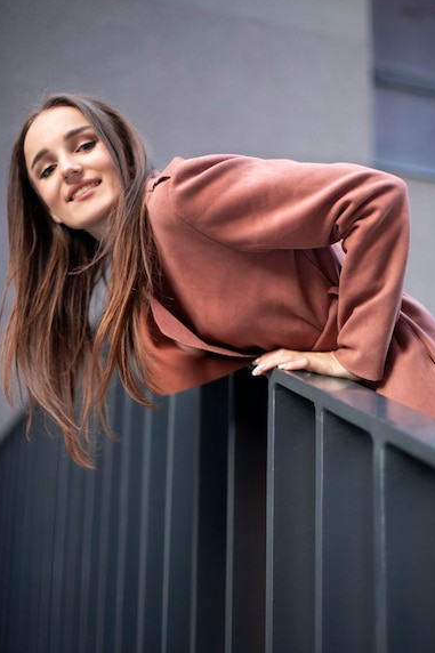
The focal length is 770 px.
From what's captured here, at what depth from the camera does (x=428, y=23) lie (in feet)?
17.7

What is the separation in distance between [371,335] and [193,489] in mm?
442

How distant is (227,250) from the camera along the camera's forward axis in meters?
1.02

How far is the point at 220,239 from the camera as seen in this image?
98 cm

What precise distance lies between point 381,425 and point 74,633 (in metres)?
1.71

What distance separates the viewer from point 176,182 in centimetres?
99

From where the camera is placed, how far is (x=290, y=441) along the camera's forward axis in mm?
769

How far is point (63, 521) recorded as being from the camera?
230 centimetres

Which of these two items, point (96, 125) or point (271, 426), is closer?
point (271, 426)

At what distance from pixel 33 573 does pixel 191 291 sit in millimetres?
1971

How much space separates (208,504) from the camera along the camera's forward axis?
4.00 ft

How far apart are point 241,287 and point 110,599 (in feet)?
3.05

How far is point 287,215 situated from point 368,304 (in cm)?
15

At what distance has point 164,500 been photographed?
1422 mm

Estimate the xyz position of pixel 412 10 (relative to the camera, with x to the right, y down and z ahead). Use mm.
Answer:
(1384, -2238, 5456)

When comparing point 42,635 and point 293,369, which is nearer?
point 293,369

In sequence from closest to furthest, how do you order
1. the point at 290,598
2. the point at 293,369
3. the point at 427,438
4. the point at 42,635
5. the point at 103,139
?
the point at 427,438
the point at 290,598
the point at 293,369
the point at 103,139
the point at 42,635

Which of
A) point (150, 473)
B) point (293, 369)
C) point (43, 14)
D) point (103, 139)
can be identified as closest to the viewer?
point (293, 369)

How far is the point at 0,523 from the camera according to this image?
144 inches

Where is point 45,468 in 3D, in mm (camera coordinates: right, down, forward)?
(-586, 483, 2608)

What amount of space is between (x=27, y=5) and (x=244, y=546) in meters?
4.42

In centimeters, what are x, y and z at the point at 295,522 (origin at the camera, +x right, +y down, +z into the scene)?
(8, 19, 76)

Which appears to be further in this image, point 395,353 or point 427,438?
point 395,353
